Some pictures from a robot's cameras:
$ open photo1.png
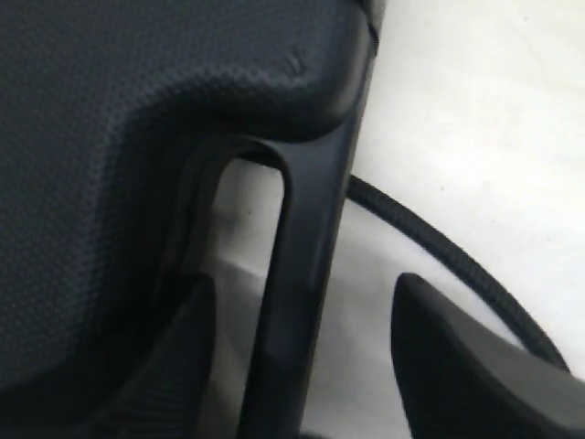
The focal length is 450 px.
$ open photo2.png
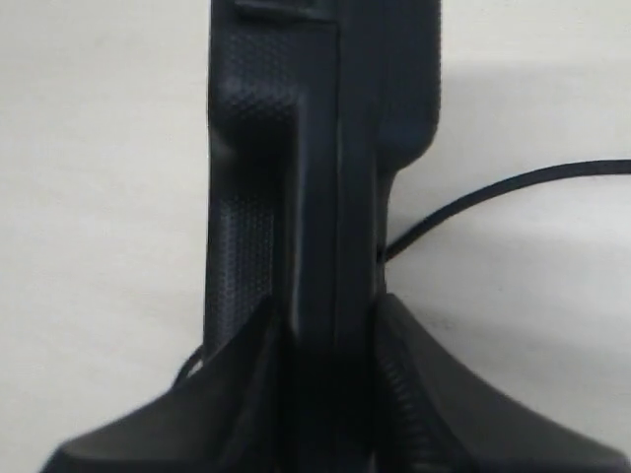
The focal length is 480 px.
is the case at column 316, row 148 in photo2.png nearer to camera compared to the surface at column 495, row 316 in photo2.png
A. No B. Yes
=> B.
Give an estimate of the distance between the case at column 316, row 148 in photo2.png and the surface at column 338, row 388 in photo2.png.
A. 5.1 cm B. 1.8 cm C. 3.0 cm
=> A.
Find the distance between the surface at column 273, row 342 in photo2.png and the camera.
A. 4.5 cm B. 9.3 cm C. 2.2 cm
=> B.
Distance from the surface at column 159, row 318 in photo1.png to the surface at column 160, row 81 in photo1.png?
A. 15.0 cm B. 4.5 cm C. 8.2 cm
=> B.
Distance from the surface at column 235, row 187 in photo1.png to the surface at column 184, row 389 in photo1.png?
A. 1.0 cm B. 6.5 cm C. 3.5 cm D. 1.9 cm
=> B.
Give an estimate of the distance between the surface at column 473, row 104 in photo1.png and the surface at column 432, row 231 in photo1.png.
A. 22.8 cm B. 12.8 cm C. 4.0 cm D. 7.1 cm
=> C.
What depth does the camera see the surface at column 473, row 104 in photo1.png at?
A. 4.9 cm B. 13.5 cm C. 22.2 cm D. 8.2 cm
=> B.
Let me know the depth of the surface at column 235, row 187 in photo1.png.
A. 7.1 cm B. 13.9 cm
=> B.
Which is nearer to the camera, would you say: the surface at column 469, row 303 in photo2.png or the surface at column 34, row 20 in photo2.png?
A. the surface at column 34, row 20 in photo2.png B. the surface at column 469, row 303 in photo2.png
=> B.
